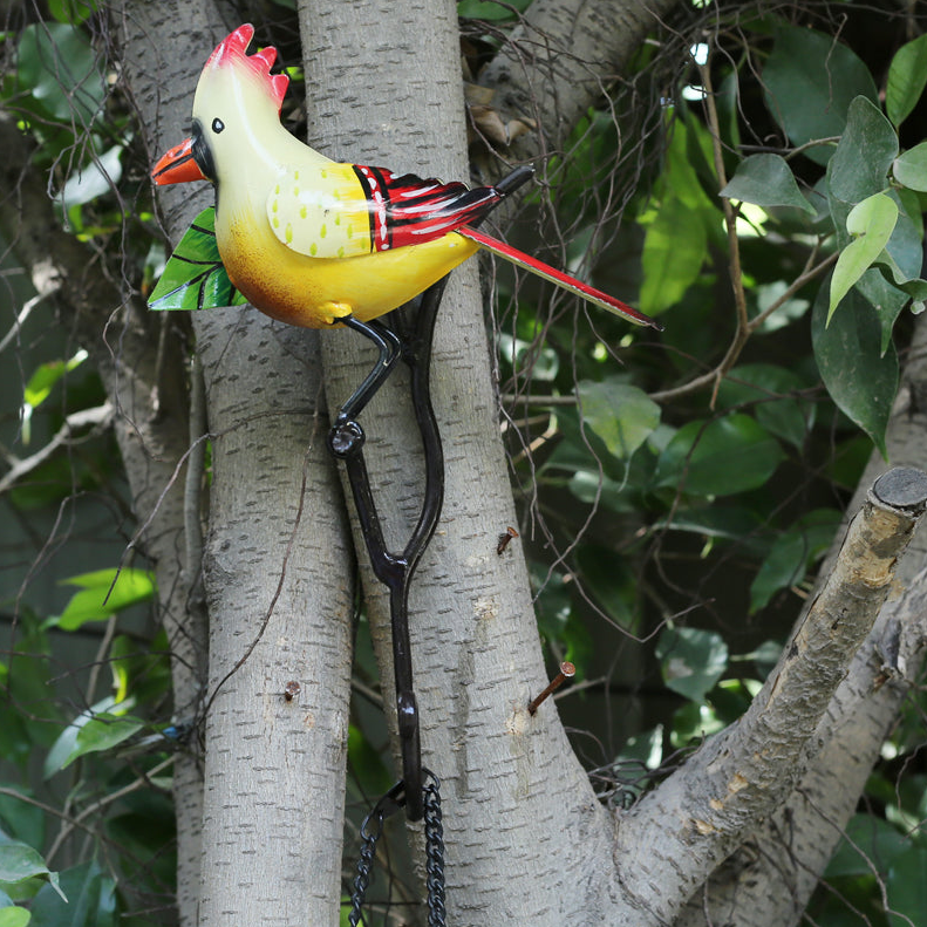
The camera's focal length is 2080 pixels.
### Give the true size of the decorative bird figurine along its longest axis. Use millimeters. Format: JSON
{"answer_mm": 197}

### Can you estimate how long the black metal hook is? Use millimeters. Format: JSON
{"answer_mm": 209}

